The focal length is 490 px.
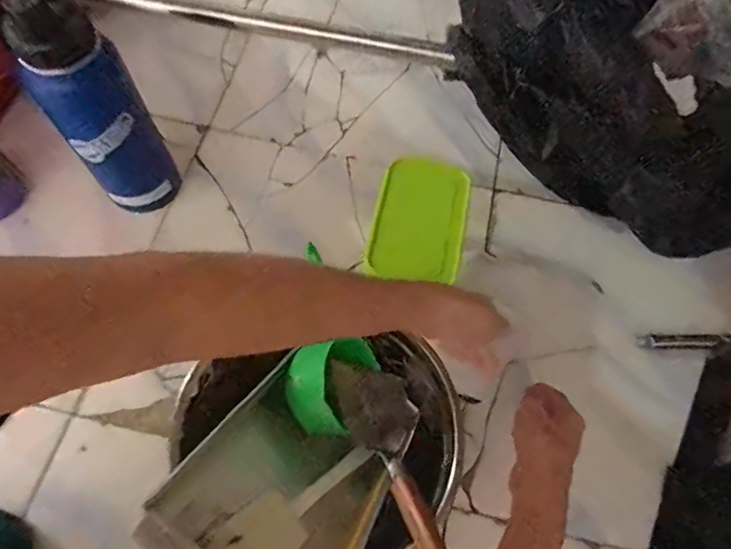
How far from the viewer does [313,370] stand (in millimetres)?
402

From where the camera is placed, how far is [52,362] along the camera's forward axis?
0.629 feet

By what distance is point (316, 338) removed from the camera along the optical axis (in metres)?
0.328

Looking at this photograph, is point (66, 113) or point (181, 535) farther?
point (66, 113)

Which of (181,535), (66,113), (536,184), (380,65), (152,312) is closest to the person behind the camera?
(152,312)

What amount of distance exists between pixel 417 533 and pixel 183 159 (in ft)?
1.756

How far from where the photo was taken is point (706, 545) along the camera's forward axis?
446 mm

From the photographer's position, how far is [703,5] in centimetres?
51.5

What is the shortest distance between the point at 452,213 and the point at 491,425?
0.768 ft

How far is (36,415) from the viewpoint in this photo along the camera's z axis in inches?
19.64

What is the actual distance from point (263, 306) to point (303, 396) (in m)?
0.141

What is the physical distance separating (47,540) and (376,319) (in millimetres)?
389

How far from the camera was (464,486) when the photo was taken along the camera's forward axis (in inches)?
19.69

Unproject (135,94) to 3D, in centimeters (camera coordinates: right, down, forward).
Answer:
(-22.8, -17.8, 49.3)

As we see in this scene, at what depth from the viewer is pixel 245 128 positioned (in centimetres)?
68.9

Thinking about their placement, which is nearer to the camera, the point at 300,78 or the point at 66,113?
the point at 66,113

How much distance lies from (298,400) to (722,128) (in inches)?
19.97

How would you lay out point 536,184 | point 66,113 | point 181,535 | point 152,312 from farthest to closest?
point 536,184 > point 66,113 > point 181,535 > point 152,312

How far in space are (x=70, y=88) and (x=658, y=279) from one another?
2.387 feet

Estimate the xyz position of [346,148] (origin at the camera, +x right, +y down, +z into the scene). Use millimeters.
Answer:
(-26, -174, 685)

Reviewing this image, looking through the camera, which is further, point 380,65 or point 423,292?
point 380,65

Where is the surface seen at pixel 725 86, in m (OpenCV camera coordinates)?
(0.372, -0.194, 0.510)

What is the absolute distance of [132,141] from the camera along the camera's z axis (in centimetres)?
53.0
